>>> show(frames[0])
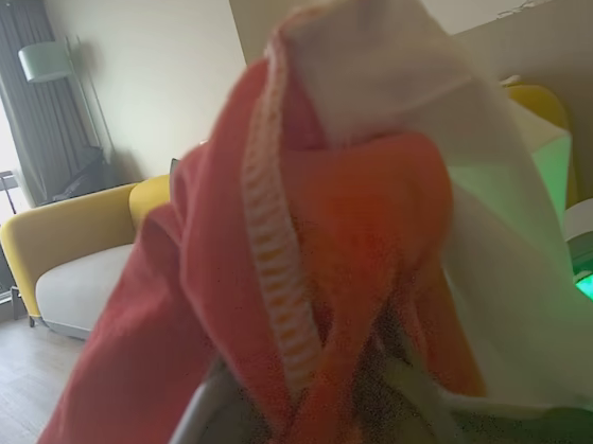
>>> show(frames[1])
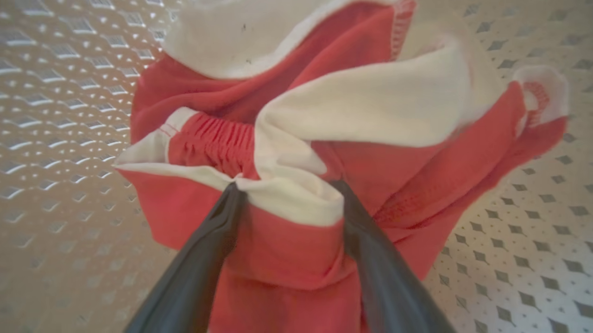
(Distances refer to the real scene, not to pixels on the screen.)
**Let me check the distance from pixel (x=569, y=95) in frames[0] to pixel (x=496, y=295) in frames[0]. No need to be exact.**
Around 5 feet, point to point.

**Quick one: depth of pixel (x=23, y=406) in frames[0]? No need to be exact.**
About 6 feet from the camera.

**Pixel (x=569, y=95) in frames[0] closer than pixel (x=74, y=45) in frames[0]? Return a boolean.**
True

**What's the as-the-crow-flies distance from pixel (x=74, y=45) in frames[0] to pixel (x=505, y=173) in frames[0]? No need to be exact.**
Just about 12 feet.

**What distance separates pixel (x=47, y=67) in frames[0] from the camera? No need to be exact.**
11 feet.

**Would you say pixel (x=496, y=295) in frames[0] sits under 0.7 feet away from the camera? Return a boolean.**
True

